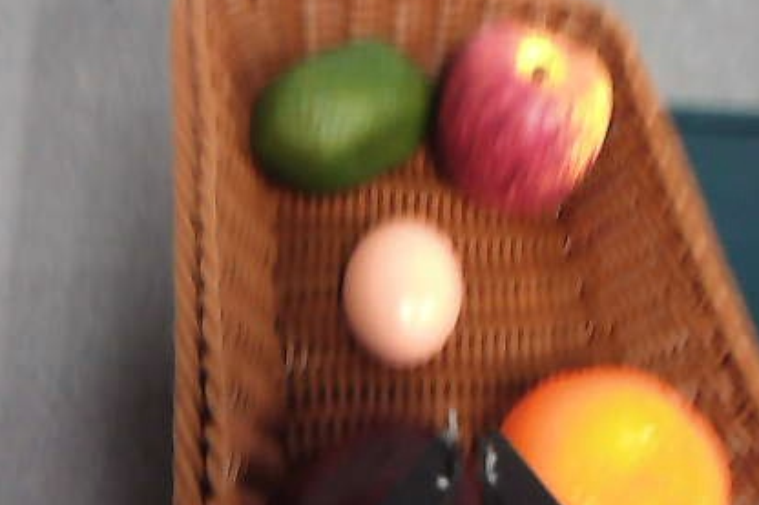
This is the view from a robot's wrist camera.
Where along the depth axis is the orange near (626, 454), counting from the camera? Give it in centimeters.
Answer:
25.5 cm.
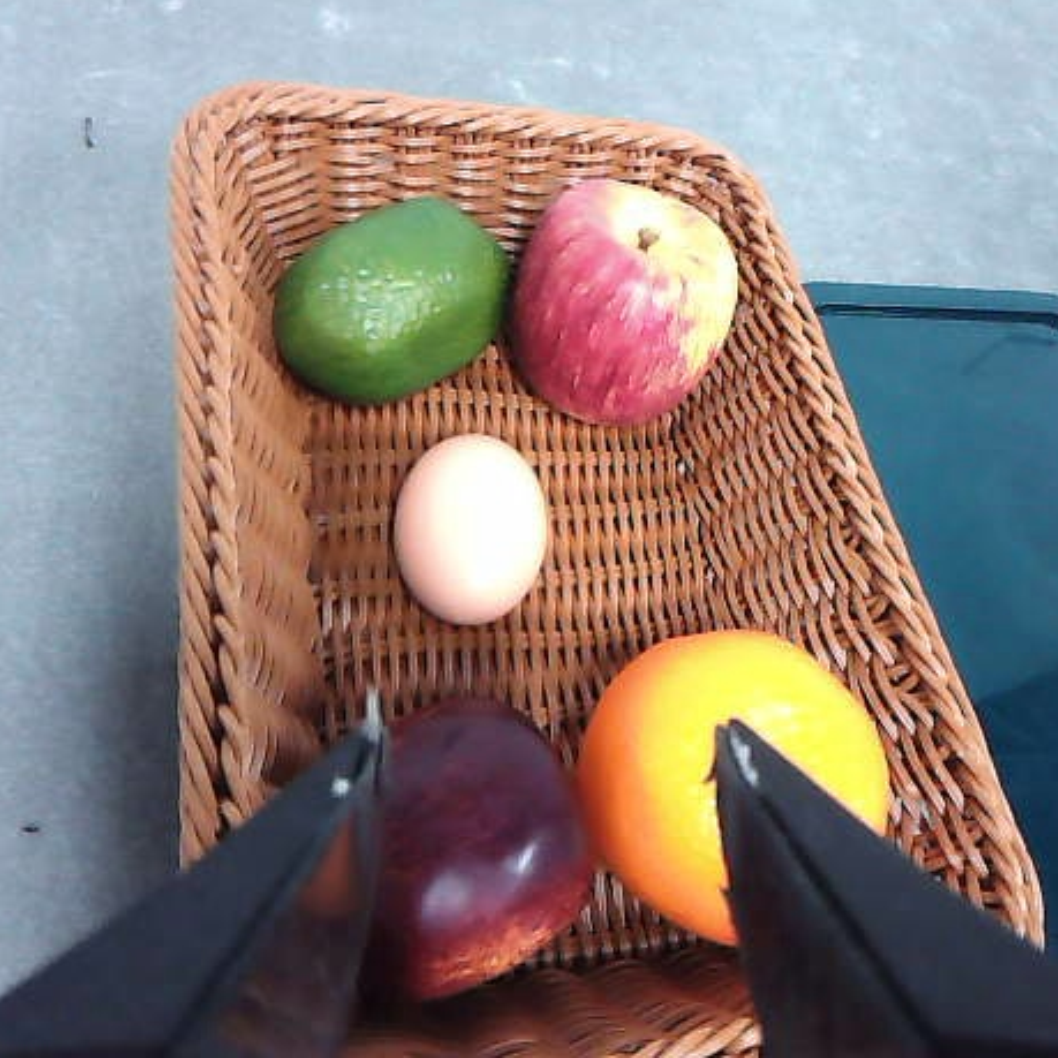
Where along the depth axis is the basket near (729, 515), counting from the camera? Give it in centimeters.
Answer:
34.6 cm.
